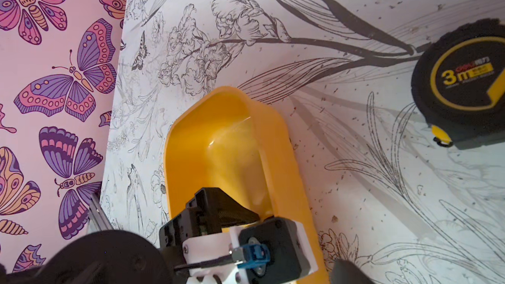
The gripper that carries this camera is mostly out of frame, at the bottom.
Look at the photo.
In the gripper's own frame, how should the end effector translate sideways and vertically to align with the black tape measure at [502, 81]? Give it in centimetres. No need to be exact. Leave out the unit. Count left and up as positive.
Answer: [-14, 5]
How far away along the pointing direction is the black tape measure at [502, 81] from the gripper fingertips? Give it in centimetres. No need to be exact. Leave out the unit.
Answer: 7
